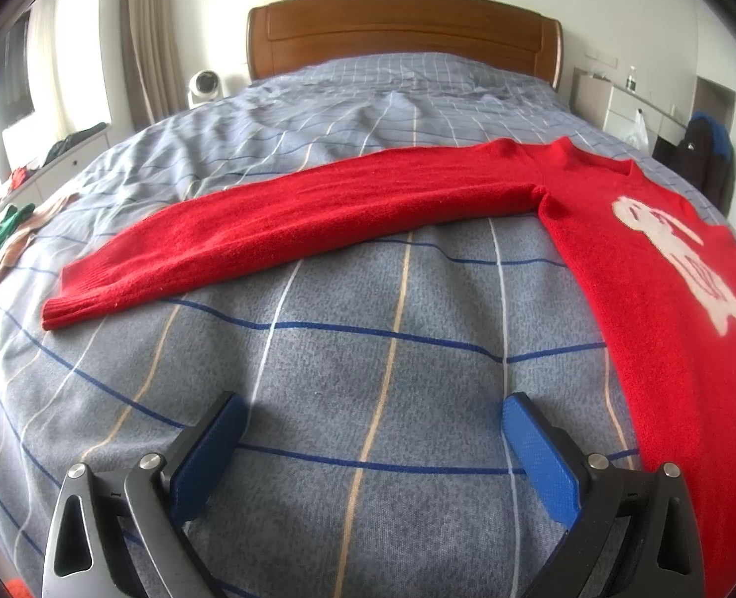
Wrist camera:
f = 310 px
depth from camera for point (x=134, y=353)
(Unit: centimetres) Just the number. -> 9.3
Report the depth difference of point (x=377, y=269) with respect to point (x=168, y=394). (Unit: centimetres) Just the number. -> 4.2
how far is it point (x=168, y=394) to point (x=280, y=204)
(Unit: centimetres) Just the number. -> 11.6
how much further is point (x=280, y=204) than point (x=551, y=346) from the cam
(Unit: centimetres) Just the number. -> 6.3
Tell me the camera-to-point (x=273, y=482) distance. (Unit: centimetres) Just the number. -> 6.7
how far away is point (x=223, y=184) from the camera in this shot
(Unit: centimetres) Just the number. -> 20.9
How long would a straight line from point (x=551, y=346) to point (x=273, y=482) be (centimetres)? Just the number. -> 10.2
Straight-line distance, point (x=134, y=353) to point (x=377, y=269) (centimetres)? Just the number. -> 10.6
